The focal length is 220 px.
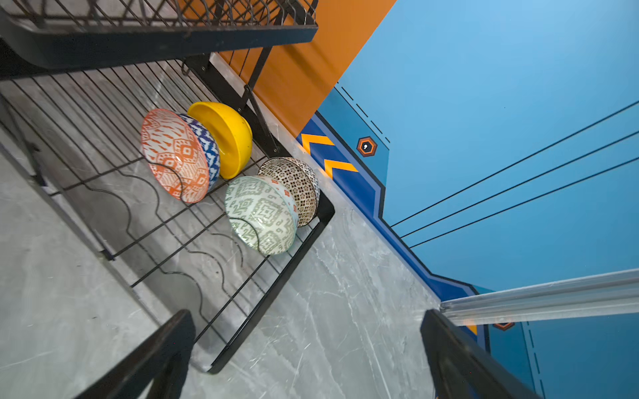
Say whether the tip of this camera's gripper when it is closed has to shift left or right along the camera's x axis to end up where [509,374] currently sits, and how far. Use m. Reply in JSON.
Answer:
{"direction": "right", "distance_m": 0.057}

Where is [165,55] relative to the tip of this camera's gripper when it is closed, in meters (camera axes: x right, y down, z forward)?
(-0.092, -0.133, 0.049)

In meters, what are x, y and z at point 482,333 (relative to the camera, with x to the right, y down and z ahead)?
(0.394, 0.303, 0.516)

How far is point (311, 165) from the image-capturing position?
54.7 centimetres

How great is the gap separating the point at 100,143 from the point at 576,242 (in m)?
0.781

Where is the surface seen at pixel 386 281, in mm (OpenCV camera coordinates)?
(169, 185, 502)

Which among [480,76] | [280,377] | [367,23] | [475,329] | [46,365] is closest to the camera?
[46,365]

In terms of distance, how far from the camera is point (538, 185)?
383mm

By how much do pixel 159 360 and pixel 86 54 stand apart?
13.9 centimetres

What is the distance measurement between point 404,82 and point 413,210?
0.264 m

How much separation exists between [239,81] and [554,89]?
572 mm

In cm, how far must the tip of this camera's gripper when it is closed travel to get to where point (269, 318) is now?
27.6

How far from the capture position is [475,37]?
33.1 cm

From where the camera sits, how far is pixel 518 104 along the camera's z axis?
1.132 ft

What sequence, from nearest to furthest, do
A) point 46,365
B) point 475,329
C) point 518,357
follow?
1. point 46,365
2. point 518,357
3. point 475,329

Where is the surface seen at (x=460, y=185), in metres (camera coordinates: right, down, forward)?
(0.295, -0.015, 0.444)

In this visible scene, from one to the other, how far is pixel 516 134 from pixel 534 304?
1.117ft

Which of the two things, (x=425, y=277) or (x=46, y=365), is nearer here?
(x=46, y=365)

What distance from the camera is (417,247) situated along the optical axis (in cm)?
56.8

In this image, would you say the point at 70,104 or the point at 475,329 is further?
the point at 475,329

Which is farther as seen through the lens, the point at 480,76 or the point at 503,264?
the point at 503,264

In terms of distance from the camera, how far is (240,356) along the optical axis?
0.293 m

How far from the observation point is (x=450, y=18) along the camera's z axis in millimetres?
333

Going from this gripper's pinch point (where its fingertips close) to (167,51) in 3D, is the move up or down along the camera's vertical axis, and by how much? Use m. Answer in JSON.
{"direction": "up", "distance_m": 0.135}

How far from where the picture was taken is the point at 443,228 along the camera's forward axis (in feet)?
1.664

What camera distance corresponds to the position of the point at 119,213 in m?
0.285

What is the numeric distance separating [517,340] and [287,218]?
0.530 meters
